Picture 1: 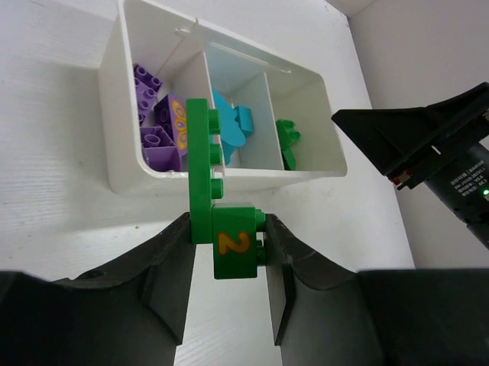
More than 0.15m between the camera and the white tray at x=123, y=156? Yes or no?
yes
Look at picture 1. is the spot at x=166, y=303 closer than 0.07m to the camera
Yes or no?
no
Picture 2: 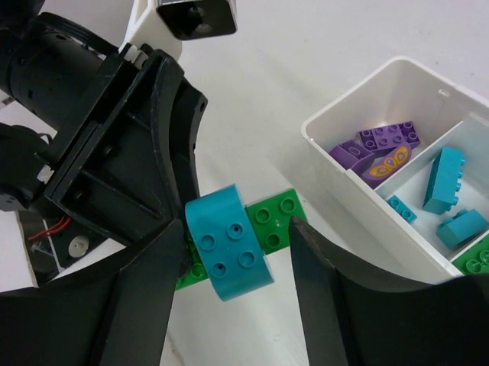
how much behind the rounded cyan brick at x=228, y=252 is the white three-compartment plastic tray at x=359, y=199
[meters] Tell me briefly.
Around 0.130m deeper.
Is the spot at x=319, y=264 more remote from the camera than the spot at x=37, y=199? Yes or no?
no
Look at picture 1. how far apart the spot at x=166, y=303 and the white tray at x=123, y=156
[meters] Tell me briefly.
Just about 0.157m.
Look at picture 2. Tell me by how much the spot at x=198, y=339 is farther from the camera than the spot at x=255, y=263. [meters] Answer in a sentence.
The gap is 0.169m.
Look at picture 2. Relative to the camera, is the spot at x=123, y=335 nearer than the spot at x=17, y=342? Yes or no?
no
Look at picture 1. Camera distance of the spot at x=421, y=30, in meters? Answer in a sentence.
The camera is 0.693m from the spot at x=421, y=30.
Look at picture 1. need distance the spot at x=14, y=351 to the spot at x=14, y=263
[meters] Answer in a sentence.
The distance is about 0.222m.
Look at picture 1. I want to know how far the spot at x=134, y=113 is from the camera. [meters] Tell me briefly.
Around 0.194m.
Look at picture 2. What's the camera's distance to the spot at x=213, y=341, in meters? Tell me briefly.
Roughly 0.317m from the viewpoint.
